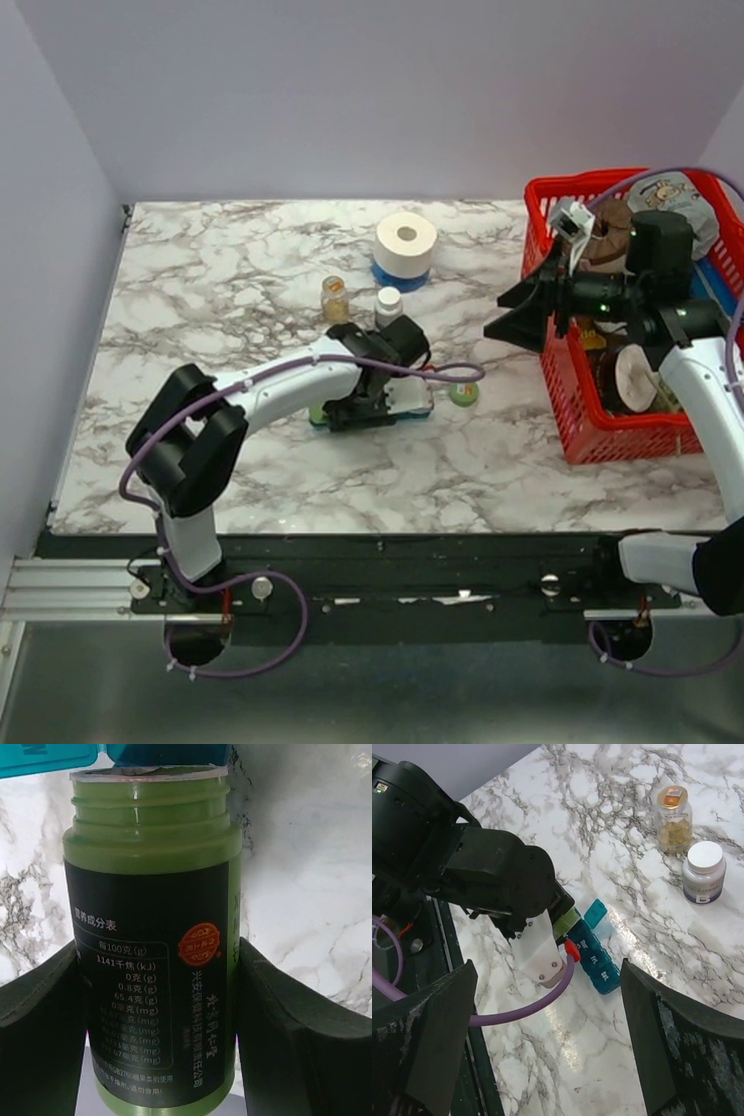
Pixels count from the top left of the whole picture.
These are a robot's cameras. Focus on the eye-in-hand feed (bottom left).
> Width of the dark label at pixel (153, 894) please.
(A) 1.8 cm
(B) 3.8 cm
B
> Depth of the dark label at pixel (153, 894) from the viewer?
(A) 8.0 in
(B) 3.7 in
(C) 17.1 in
B
